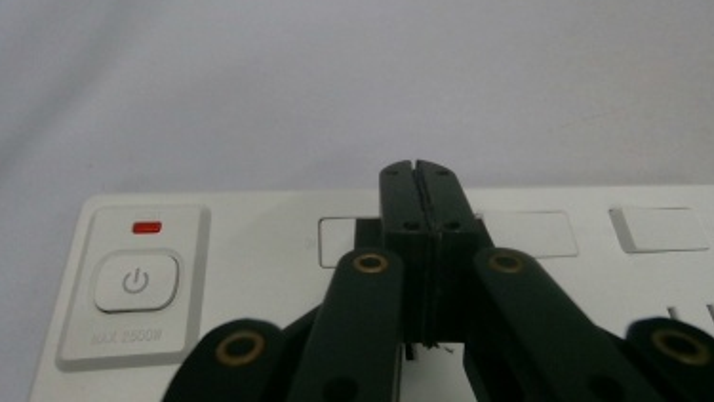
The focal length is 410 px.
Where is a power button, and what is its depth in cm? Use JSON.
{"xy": [138, 275], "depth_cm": 9.8}
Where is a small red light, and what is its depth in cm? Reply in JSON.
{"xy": [143, 225], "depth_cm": 10.4}
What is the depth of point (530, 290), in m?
0.06
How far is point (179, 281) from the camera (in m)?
0.10
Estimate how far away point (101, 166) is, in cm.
13.8
